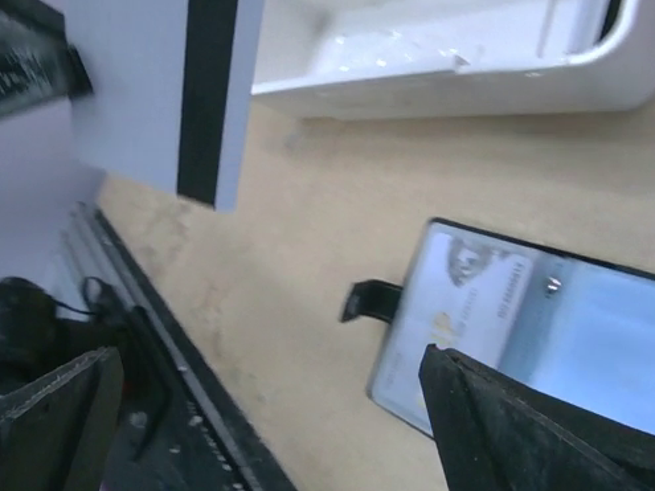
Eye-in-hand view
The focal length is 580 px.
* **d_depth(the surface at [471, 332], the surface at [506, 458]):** 16.8 centimetres.
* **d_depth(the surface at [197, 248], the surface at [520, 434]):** 40.3 centimetres.
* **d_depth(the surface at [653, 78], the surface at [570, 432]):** 15.7 centimetres.
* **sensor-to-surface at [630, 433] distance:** 8.7 centimetres.
